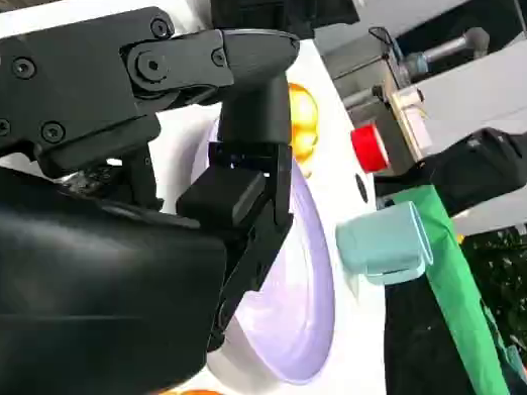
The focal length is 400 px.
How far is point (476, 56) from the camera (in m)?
1.877
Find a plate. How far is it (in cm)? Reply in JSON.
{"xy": [308, 303], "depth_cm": 31.3}
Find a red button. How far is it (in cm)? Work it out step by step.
Pixel: (371, 146)
Opposite edges: (361, 126), (378, 171)
Span in pixels = √((378 − 361)² + (171 − 126)²) = 48 px
Real span ≈ 9.2 cm
Distance from the camera = focal length × real span / span in pixels = 400 × 9.2 / 48 = 76.7 cm
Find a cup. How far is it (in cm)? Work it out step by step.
Pixel: (388, 239)
Opposite edges: (372, 213), (396, 283)
Span in pixels = √((396 − 372)² + (283 − 213)²) = 74 px
Real span ≈ 8.4 cm
Distance from the camera = focal length × real span / span in pixels = 400 × 8.4 / 74 = 45.4 cm
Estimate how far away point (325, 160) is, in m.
0.568
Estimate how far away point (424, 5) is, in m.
2.187
